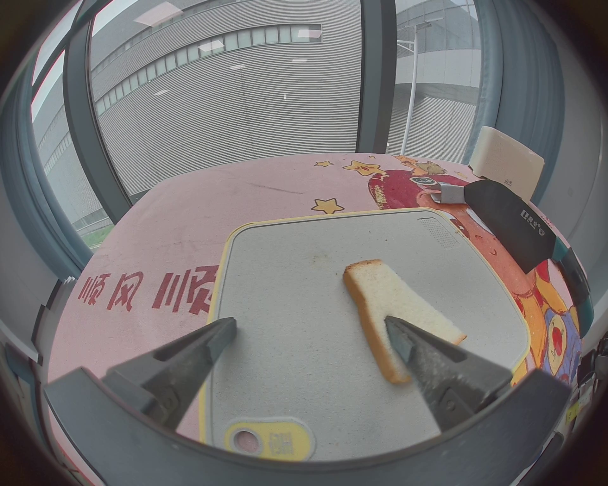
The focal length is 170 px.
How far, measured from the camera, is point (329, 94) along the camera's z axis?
1.728 feet

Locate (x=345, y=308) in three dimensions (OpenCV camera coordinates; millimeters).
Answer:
(25, 41, 98)

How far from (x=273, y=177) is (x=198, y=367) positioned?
0.28m

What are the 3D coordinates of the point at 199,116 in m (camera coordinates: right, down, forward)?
(-0.439, -0.528, 0.519)

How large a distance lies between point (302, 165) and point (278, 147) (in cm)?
44.0

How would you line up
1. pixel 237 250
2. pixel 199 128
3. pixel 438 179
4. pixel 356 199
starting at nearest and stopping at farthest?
1. pixel 237 250
2. pixel 356 199
3. pixel 438 179
4. pixel 199 128

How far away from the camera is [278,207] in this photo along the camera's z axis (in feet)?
0.65

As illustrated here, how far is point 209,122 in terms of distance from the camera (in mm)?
544

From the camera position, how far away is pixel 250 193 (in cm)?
23.4

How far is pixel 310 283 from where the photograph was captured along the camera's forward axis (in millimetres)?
114

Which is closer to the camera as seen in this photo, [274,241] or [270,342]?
[270,342]

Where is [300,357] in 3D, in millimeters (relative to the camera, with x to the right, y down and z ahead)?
(-2, 61, 78)

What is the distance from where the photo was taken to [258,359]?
78 mm

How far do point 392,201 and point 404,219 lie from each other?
4.9 centimetres

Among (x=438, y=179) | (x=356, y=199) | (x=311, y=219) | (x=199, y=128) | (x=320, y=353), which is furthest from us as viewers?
(x=199, y=128)

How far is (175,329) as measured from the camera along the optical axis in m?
0.09

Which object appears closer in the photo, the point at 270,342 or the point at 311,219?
the point at 270,342

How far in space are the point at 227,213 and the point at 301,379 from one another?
0.19 meters

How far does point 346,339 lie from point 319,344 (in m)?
0.02

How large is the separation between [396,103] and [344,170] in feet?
2.09

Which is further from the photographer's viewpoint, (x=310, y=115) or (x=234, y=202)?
(x=310, y=115)

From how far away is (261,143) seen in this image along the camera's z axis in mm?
640

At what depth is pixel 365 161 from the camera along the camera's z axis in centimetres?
34.7
